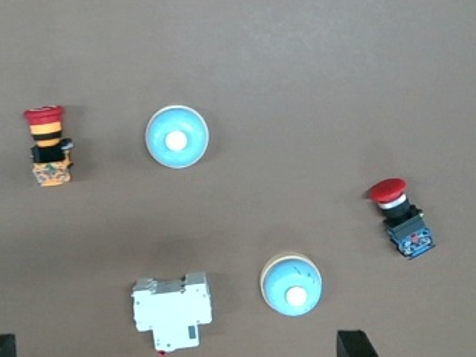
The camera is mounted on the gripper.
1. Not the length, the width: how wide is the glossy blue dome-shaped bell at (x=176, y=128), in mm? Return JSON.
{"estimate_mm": 61}
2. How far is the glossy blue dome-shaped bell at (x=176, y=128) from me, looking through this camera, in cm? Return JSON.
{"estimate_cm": 52.5}
